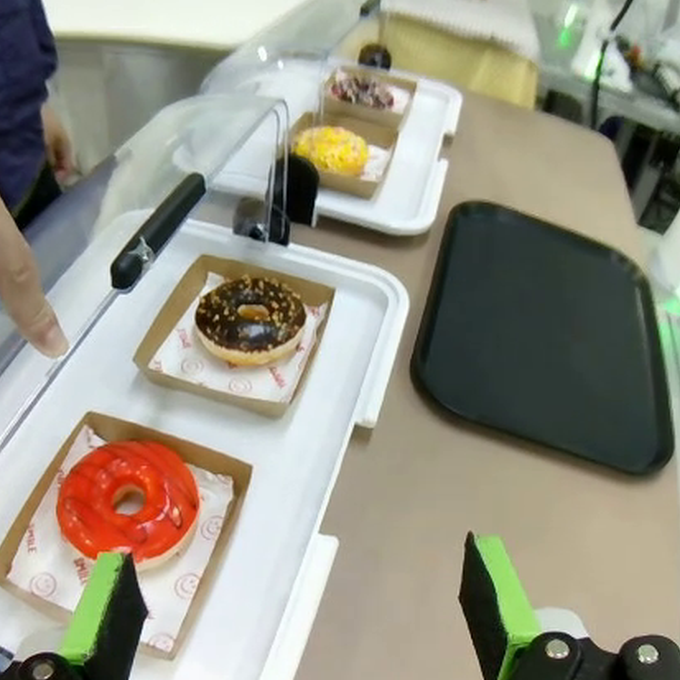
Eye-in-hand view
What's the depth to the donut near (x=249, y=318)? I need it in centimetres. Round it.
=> 50 cm
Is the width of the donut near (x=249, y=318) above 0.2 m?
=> no
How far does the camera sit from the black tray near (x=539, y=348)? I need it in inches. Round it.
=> 21 in
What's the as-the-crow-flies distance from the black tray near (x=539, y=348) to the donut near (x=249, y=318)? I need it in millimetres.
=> 284 mm
